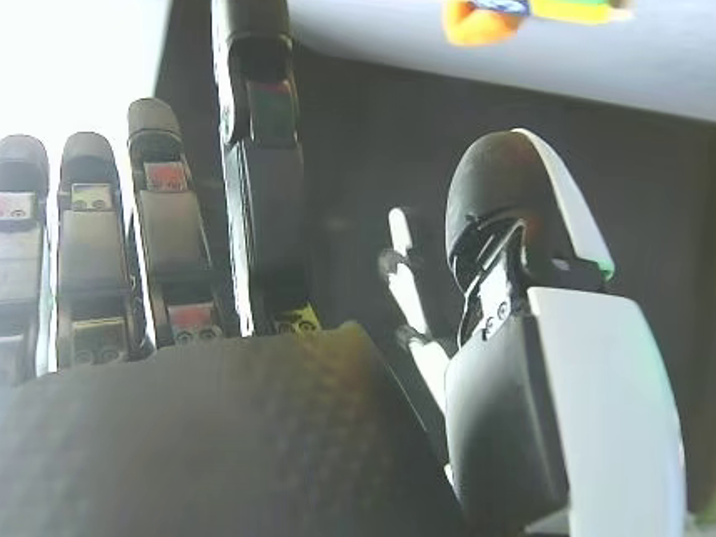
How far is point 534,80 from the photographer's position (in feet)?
2.002

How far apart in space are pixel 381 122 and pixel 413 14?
0.985 feet

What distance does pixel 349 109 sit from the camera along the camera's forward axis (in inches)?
29.59

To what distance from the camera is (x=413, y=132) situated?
2.451 feet

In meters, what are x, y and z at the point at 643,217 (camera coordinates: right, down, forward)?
(0.416, -0.074, 0.807)

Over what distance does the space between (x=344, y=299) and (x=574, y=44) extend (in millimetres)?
469

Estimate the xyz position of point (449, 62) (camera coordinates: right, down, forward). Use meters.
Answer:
(0.102, -0.233, 0.613)

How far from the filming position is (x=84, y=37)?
432 millimetres

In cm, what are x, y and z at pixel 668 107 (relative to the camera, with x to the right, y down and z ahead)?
(32.7, -17.0, 58.3)

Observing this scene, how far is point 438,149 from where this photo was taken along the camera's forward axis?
74.9 cm

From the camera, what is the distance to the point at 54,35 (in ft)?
1.354

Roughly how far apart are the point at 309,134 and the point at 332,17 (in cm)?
25.7

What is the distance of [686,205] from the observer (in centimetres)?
80.6

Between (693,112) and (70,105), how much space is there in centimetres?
61.4

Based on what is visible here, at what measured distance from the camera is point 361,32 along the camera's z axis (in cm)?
56.4

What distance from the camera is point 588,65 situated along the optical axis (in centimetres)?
49.1
